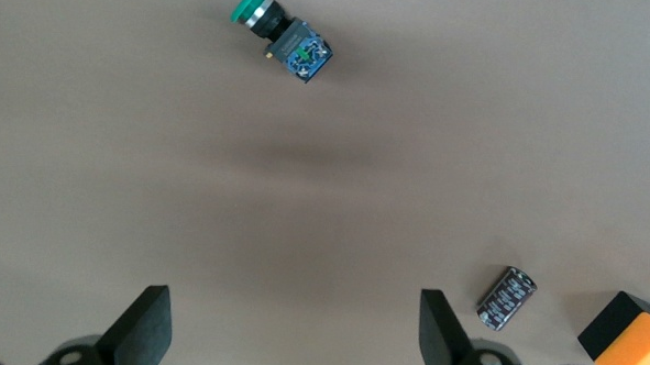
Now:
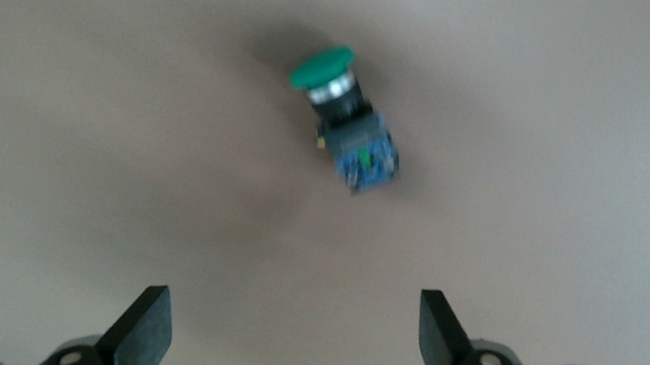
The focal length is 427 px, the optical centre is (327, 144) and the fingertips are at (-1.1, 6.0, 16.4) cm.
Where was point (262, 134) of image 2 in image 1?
[231, 71]
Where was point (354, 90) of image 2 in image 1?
[274, 7]
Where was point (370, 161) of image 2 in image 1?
[308, 54]
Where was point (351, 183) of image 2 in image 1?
[301, 74]
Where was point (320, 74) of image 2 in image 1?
[245, 5]
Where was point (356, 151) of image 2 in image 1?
[295, 52]
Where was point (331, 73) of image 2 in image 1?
[252, 1]
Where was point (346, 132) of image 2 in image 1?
[283, 41]
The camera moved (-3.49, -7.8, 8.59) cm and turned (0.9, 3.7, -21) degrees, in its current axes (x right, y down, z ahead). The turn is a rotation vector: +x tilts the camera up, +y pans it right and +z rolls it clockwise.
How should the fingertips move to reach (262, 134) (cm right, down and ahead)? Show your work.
Same point in image 1: (231, 71)
Lens distortion: small
With the camera's turn undone = (231, 71) rotated by (-0.9, -3.7, 21) degrees = (234, 42)
Shift in y = 42 - 134 = -92 px
Pixels from centre = 42 - 144 = -102 px
Depth = (focal length × move down - pixels from centre × move ahead) / shift = (427 × (-7.8) - (-102) × 8.59) / (-92) = (-3330.6 - (-876.18)) / (-92) = -2454.42 / (-92) = 26.7 cm
Right of the camera = (x - centre x) × depth / focal length = (262 - 327) × 26.7 / 427 = -4.1 cm
Down from the camera = (y - centre y) × depth / focal length = (134 - 144) × 26.7 / 427 = -0.6 cm
From the fingertips = (right, down, depth) - fingertips = (-4.1, -0.6, 26.7) - (-1.1, 6.0, 16.4) = (-3.0, -6.6, 10.3) cm
Would closing now pinch that exact spot? no
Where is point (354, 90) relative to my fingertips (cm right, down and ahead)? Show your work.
Same point in image 1: (274, 7)
Lens distortion: small
With the camera's turn undone = (274, 7) rotated by (-0.9, -3.7, 21) degrees = (298, -1)
Shift in y = -1 - 90 = -91 px
Pixels from centre = -1 - 144 = -145 px
Depth = (focal length × move down - pixels from centre × move ahead) / shift = (427 × (-7.8) - (-145) × 8.59) / (-91) = (-3330.6 - (-1245.55)) / (-91) = -2085.05 / (-91) = 22.9 cm
Right of the camera = (x - centre x) × depth / focal length = (354 - 327) × 22.9 / 427 = 1.4 cm
Down from the camera = (y - centre y) × depth / focal length = (90 - 144) × 22.9 / 427 = -2.9 cm
From the fingertips = (right, down, depth) - fingertips = (1.4, -2.9, 22.9) - (-1.1, 6.0, 16.4) = (2.5, -8.9, 6.5) cm
Would closing now pinch that exact spot? no
